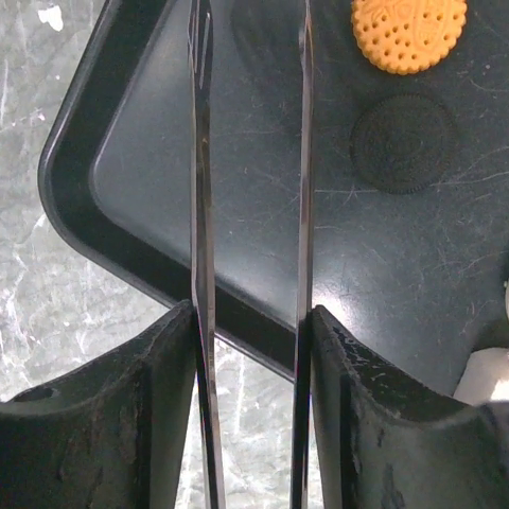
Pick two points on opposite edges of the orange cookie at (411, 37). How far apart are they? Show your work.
Real size ≈ 4.3 cm
Edge pixels: (356, 37), (457, 37)
Size in the image = 457 − 356 = 101 px
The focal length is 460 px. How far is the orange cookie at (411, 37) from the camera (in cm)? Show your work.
Depth = focal length × real size ÷ size in the image = 460 × 4.3 ÷ 101 = 19.6 cm
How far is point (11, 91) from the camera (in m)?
0.236
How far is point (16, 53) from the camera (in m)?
0.229
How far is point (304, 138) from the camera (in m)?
0.221
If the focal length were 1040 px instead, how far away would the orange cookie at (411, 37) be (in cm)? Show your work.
Depth = focal length × real size ÷ size in the image = 1040 × 4.3 ÷ 101 = 44.3 cm
